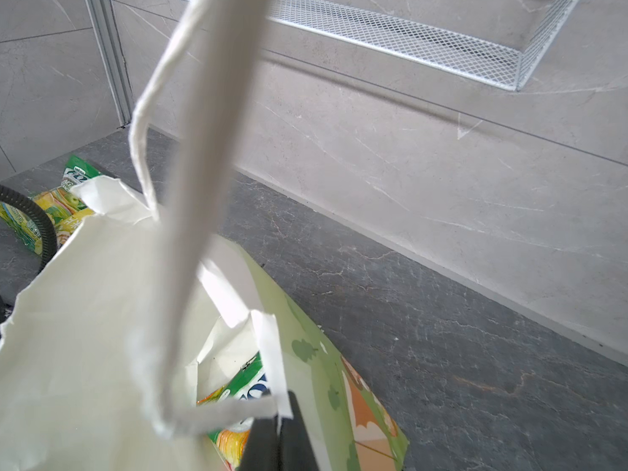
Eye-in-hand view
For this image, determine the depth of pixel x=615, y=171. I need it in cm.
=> Around 38.6 cm
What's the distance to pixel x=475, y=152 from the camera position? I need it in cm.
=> Around 43.5 cm
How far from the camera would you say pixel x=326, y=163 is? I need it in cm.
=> Around 54.7 cm
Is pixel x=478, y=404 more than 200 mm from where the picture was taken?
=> Yes
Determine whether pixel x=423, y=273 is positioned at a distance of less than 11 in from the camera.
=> No
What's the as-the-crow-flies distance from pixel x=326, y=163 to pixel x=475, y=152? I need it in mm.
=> Around 236 mm
